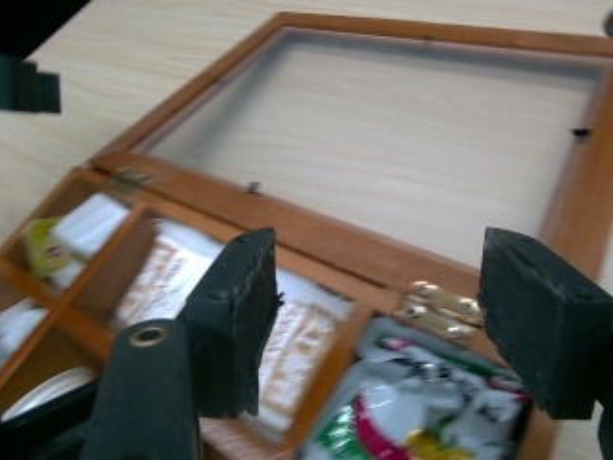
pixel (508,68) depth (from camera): 24.5 cm.
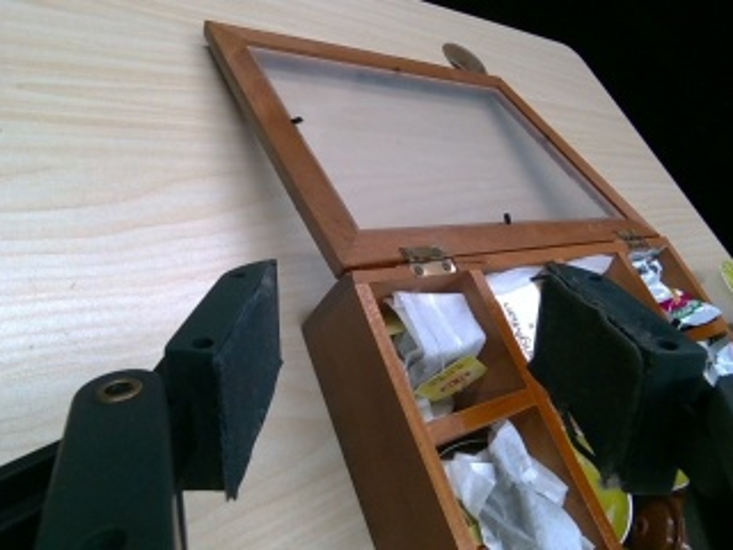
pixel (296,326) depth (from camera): 22.6 cm.
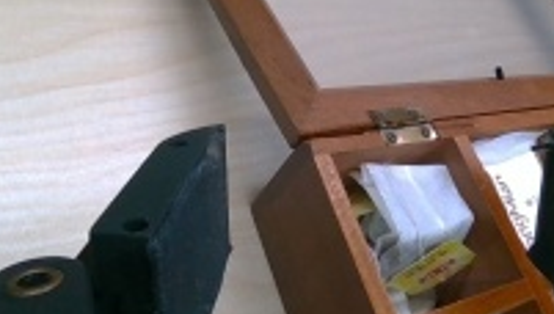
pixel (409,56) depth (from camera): 28.2 cm.
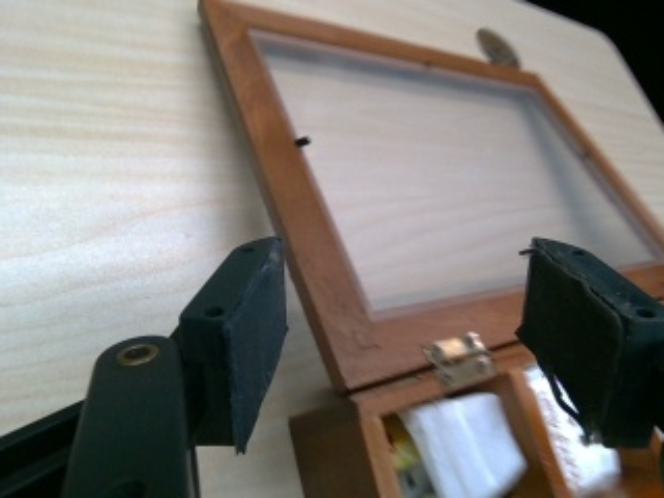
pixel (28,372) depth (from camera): 13.7 cm.
